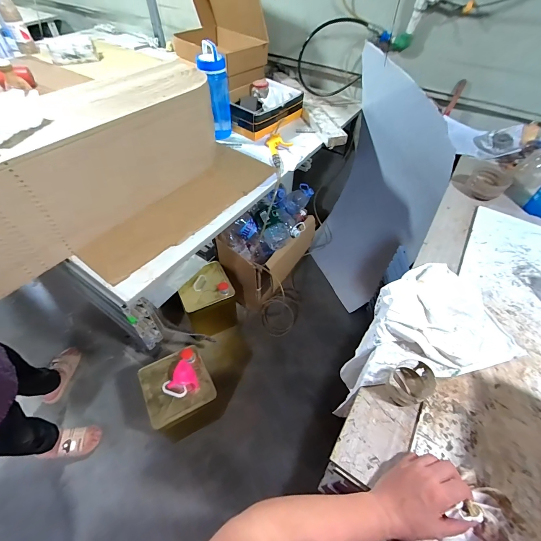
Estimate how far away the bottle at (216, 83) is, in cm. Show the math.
Endpoints: (203, 39), (229, 137)
Physical size ≈ 36.0 cm
Apparent size = sqrt((229 - 203)^2 + (137 - 39)^2) = 101 px
Focal length ≈ 290 px
Distance = focal length * physical size / apparent size = 290 * 36.0 / 101 = 103.4 cm
